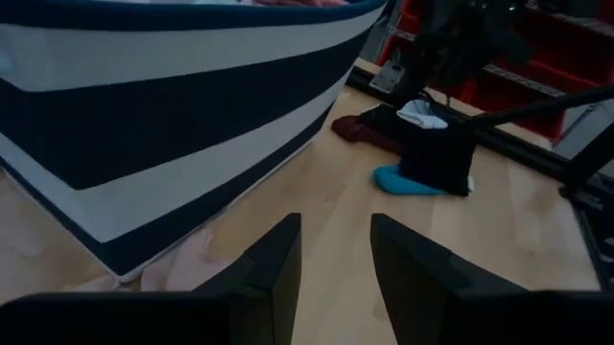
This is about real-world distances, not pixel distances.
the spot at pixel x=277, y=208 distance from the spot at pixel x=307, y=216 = 3.9 cm.
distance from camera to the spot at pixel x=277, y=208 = 39.3 cm.
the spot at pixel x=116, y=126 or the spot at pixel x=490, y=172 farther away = The spot at pixel x=490, y=172.
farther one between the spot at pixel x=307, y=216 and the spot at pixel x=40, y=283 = The spot at pixel x=307, y=216.
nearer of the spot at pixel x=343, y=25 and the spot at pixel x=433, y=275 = The spot at pixel x=433, y=275.
